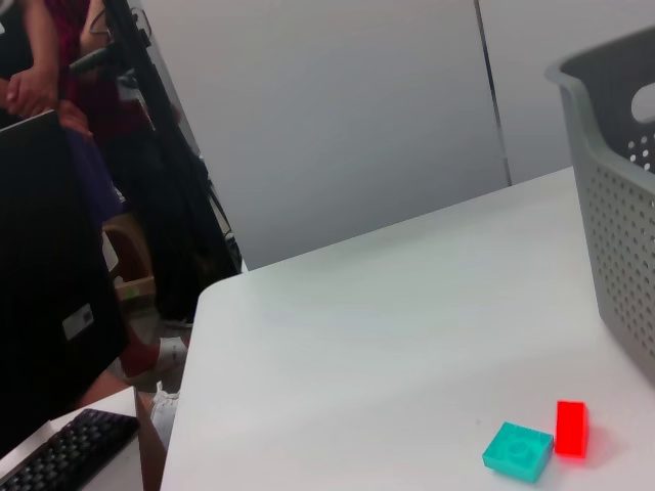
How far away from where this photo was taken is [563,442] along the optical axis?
366 millimetres

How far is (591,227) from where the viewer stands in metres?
0.406

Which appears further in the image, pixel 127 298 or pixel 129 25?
pixel 127 298

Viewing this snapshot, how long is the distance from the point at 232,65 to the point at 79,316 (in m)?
0.384

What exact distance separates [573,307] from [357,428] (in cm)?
19.7

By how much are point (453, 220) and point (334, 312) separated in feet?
0.638

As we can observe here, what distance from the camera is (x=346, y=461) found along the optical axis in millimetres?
417

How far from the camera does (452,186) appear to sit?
829 millimetres

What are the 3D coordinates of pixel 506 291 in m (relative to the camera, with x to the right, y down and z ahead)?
(0.150, 0.036, 0.541)

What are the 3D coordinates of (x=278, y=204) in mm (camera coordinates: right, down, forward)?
(-73, -61, 828)

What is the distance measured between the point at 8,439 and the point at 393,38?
66.6 cm

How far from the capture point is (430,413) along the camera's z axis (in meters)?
0.434

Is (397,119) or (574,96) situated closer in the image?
(574,96)

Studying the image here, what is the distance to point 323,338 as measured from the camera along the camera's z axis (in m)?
0.563

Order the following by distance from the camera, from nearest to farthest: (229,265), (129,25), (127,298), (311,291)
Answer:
(311,291) < (129,25) < (229,265) < (127,298)

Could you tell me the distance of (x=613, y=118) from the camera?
0.438 meters

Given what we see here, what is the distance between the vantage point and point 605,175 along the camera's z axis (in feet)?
1.144

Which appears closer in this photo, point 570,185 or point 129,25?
point 570,185

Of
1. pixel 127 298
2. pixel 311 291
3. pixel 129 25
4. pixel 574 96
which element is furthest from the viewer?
pixel 127 298

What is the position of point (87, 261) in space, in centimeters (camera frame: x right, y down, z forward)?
(-32.9, 1.6, 83.5)

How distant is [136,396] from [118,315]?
14.8 cm

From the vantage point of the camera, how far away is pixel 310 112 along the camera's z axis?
77.8 centimetres

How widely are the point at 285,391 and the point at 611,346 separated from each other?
0.250 metres
